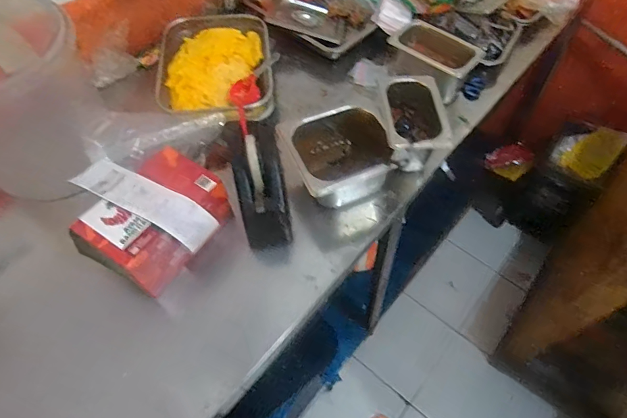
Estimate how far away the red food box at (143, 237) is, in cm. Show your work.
Edges: (202, 166), (108, 268)
Actual span ≈ 20.6 cm
Apparent span = √((202 - 108)² + (268 - 166)²) = 139 px
Focal length ≈ 410 px
Distance = focal length × actual span / apparent span = 410 × 20.6 / 139 = 60.8 cm
